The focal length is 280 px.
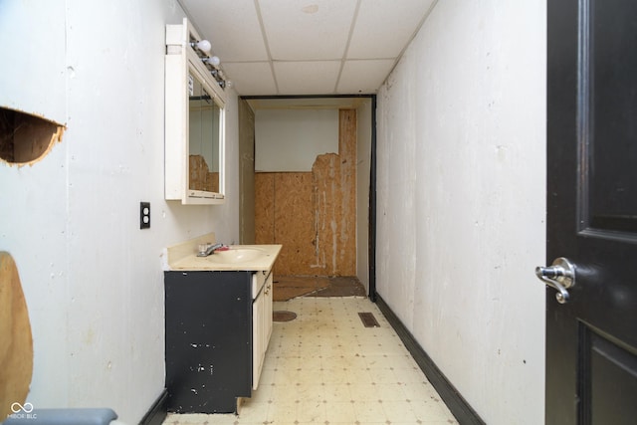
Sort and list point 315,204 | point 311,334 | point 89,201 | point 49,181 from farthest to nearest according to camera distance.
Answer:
point 315,204 → point 311,334 → point 89,201 → point 49,181

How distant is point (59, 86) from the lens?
2.94ft

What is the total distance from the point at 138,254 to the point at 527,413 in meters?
1.74

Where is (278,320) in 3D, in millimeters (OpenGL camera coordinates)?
(-410, -1103, -2836)

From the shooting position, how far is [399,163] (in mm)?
2510

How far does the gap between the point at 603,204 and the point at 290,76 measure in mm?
2713

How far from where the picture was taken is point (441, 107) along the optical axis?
1714 millimetres

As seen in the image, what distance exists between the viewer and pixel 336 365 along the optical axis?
6.75 feet

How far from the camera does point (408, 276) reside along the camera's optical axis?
227cm

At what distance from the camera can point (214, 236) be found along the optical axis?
2.35 meters

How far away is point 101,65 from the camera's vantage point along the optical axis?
1.08 meters

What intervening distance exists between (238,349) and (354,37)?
7.52 ft

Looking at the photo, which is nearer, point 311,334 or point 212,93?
point 212,93

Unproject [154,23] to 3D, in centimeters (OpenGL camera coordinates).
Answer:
(-85, 99, -146)

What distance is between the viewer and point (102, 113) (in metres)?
1.08

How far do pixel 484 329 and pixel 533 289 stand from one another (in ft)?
1.28

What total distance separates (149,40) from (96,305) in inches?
50.0

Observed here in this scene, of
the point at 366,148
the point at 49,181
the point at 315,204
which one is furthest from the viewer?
the point at 315,204

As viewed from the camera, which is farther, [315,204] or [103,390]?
[315,204]

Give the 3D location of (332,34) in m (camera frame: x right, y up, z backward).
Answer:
(0.11, 1.32, -2.07)

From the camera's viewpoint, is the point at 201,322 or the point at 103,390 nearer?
the point at 103,390

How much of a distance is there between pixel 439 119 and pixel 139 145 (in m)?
1.68

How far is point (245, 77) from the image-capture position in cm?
279
